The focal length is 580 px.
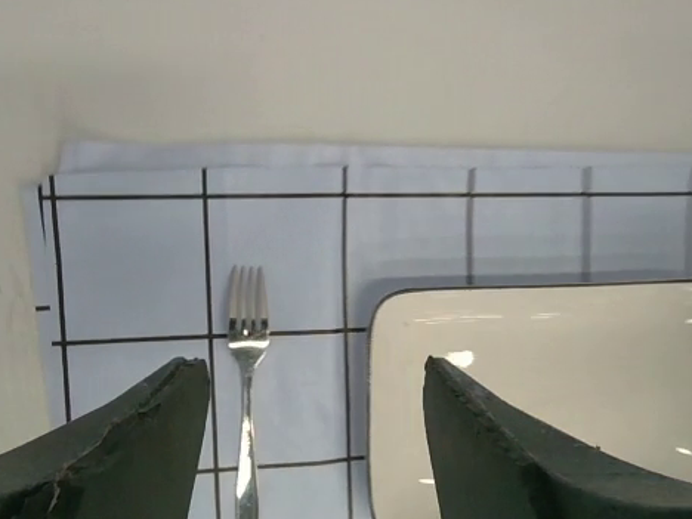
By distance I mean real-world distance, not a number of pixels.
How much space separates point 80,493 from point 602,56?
1.375ft

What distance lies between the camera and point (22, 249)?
1.033ft

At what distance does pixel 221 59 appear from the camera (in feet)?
1.117

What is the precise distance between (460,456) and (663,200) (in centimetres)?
36.7

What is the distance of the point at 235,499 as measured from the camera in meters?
0.342

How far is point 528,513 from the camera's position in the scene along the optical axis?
0.073 m

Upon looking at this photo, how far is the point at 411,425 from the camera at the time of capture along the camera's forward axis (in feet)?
1.173

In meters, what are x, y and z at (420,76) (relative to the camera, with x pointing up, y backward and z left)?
(0.112, -0.369, -0.045)

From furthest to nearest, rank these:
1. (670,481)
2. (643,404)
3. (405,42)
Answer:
(643,404)
(405,42)
(670,481)

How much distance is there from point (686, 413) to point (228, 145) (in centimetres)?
35.7

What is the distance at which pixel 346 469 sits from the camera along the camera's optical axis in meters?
0.359

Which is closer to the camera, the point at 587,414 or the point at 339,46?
the point at 339,46

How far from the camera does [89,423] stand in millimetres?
93

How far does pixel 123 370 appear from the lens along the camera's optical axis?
0.328 m

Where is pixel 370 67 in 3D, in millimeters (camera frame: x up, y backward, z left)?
(116, -361, -14)

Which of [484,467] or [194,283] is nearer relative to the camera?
[484,467]

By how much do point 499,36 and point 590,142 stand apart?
0.092 metres

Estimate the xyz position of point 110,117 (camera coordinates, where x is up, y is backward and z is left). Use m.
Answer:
(0.080, -0.326, 0.134)

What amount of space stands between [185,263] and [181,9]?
5.72 inches

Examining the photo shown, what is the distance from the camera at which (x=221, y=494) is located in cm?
34.0

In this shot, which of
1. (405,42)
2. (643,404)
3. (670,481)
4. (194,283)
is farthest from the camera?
(643,404)

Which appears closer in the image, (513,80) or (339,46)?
(339,46)

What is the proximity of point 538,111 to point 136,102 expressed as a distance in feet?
0.821
